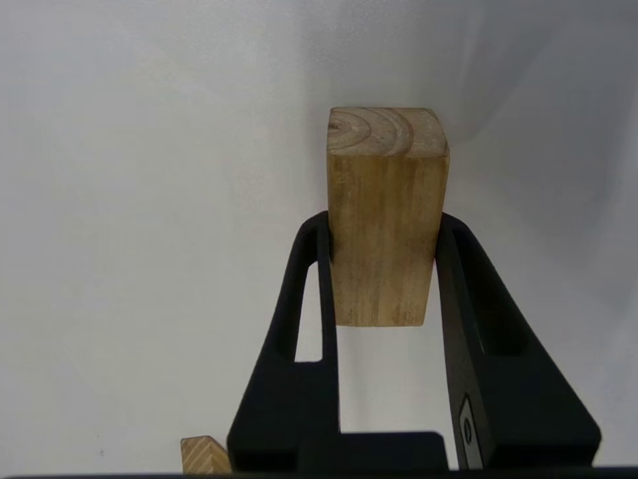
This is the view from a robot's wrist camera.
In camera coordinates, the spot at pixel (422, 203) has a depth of 103 millimetres.
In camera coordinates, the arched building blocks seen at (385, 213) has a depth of 105 millimetres.
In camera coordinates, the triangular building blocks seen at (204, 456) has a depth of 275 millimetres.
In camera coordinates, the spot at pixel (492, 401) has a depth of 65 millimetres.
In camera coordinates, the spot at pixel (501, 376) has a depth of 69 millimetres.
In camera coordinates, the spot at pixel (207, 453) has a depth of 275 millimetres.
